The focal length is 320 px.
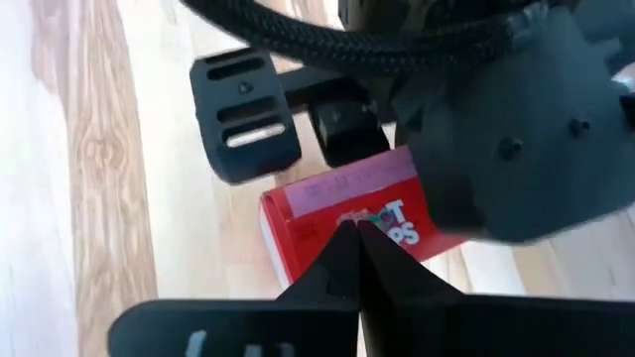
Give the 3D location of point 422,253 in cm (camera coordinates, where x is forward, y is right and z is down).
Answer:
(11.8, 3.8, 2.7)

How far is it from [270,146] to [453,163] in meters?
0.061

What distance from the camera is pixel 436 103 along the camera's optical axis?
0.085 metres

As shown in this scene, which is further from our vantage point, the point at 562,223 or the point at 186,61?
the point at 186,61

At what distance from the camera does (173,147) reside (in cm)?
22.5

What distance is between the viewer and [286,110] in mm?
115

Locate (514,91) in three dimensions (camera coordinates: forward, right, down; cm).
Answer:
(7.7, 4.7, -2.2)

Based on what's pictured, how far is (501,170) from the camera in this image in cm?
7.8

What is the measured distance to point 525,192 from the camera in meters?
0.077

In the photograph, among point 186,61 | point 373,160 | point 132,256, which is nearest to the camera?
point 373,160

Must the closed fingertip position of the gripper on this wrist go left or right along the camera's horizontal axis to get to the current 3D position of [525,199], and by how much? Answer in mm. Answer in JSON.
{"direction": "right", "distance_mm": 39}

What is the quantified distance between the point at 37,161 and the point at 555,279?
0.401 meters

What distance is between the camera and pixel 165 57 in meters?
0.240

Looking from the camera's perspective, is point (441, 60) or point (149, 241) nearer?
point (441, 60)

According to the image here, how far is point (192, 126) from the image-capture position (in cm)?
23.3

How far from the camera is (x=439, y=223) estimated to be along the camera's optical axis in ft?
0.328

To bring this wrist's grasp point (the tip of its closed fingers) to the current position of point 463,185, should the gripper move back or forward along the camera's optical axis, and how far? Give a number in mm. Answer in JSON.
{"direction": "back", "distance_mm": 26}

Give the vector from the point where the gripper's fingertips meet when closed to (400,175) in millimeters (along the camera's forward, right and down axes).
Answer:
(10, 19, -21)

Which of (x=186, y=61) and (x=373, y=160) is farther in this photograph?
(x=186, y=61)

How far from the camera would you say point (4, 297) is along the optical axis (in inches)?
7.15

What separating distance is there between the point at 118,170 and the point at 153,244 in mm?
56

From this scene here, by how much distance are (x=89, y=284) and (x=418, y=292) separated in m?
0.211

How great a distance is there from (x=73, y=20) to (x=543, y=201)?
0.304 metres

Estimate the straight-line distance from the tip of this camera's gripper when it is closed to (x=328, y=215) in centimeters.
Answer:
1.0

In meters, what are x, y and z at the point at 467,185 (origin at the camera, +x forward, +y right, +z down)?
(0.082, 0.038, 0.001)

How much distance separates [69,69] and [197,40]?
9.0 cm

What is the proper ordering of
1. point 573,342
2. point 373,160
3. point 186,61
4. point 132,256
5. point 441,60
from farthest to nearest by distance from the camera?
point 186,61 > point 132,256 > point 373,160 > point 441,60 > point 573,342
